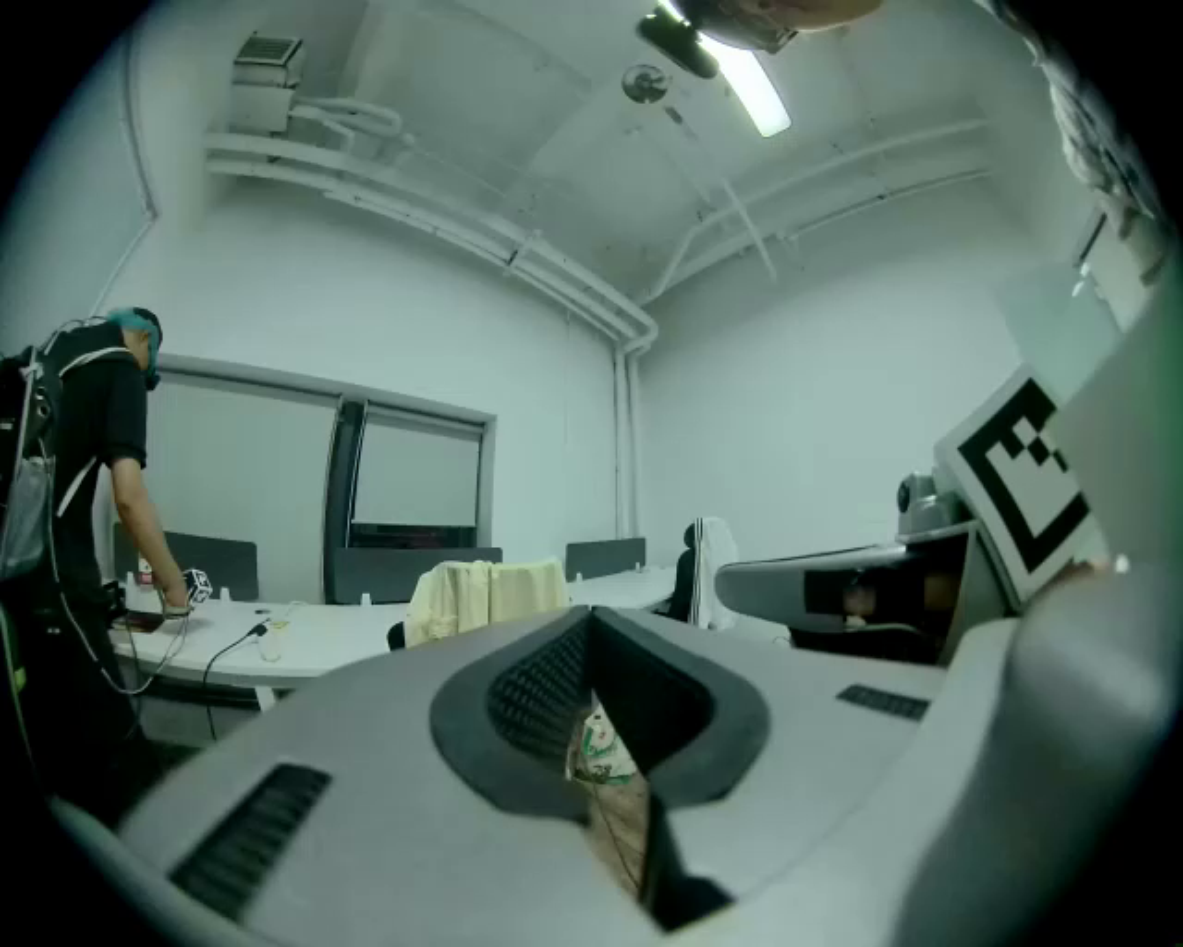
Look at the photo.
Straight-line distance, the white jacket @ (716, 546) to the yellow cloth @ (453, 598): 49.3 inches.
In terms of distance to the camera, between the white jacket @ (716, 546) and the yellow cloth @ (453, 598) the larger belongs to the white jacket.
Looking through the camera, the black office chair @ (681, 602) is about 52.8 inches away.
